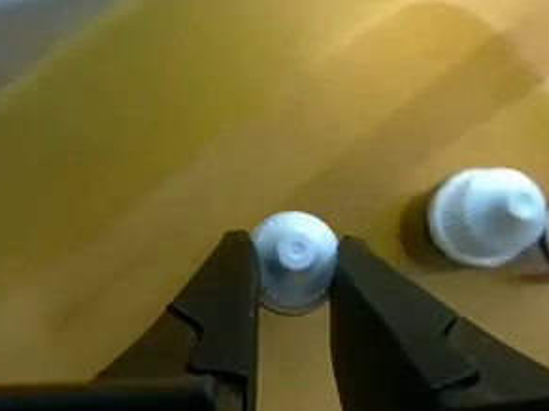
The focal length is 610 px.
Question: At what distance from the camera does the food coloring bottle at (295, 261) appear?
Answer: 10.2 cm.

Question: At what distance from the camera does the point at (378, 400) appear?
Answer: 8.0 cm.

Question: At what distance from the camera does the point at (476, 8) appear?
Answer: 15.4 cm.

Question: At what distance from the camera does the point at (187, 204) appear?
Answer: 14.6 cm.

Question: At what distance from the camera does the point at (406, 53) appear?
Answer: 15.2 cm.

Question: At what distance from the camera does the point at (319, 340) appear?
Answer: 14.2 cm.

